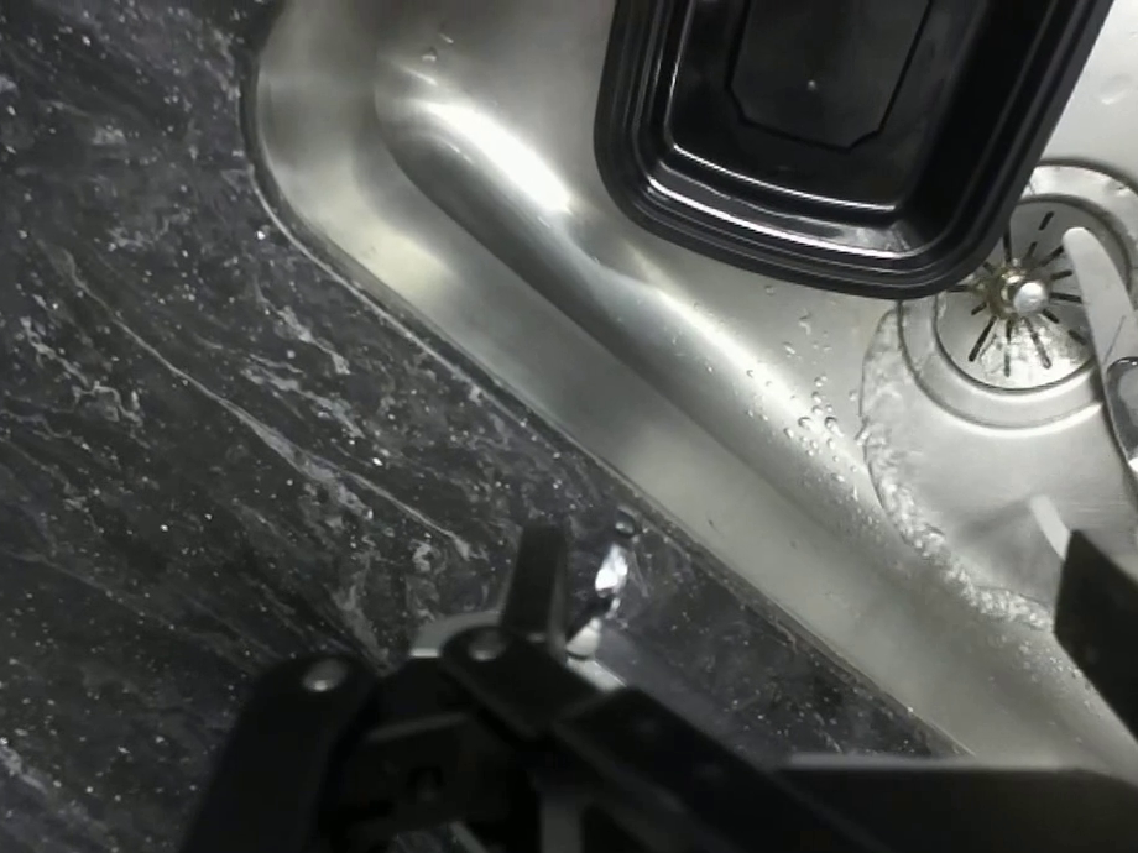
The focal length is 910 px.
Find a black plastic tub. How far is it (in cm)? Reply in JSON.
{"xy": [840, 148], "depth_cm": 35.6}
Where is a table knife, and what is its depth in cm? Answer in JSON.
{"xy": [1132, 396], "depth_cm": 40.3}
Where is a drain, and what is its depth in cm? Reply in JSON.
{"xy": [1019, 296], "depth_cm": 40.0}
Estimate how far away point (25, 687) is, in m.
0.23
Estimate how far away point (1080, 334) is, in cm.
40.3
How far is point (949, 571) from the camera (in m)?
0.43
